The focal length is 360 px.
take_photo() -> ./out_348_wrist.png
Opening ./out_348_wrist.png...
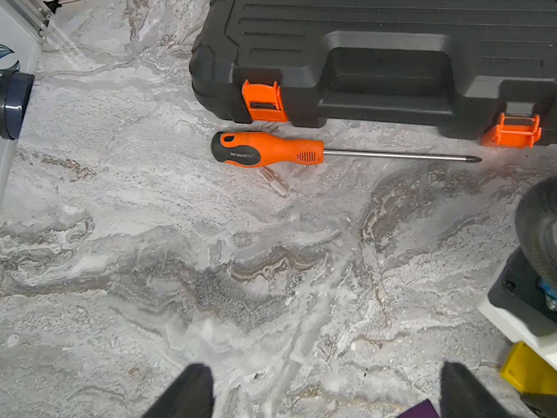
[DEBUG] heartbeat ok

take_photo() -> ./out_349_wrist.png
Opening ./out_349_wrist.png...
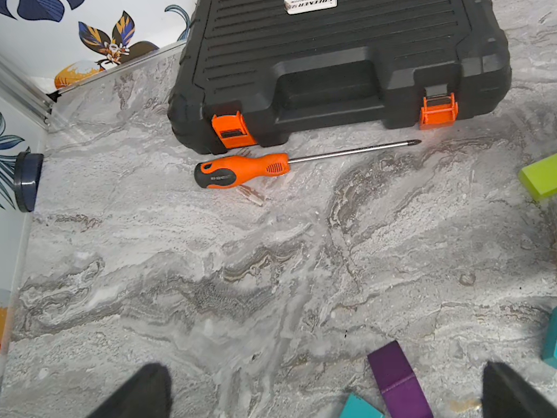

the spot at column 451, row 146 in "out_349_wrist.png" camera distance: 36.1 cm
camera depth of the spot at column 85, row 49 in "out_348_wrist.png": 48.8 cm
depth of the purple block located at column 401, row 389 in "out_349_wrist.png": 27.0 cm
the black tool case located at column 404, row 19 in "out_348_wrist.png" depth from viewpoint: 29.7 cm
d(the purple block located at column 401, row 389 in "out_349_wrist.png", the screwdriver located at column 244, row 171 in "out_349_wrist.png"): 25.6 cm
